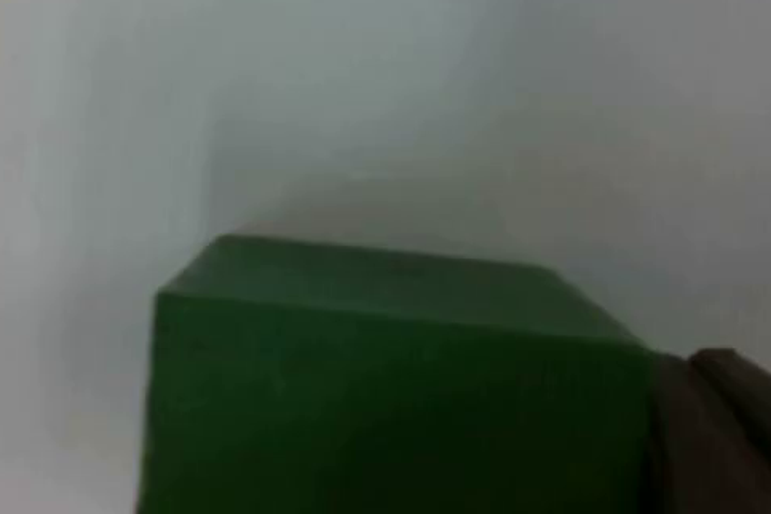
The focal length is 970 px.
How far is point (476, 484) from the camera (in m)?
0.099
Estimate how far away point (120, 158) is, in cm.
15.2
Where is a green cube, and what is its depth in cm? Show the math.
Pixel: (391, 388)
Edge pixels: (150, 375), (650, 375)
Span in the image = 650 − 150 = 500 px
True span ≈ 5.1 cm
Distance from the camera = focal length × true span / span in the image = 970 × 5.1 / 500 = 9.9 cm
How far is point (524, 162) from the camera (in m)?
0.148
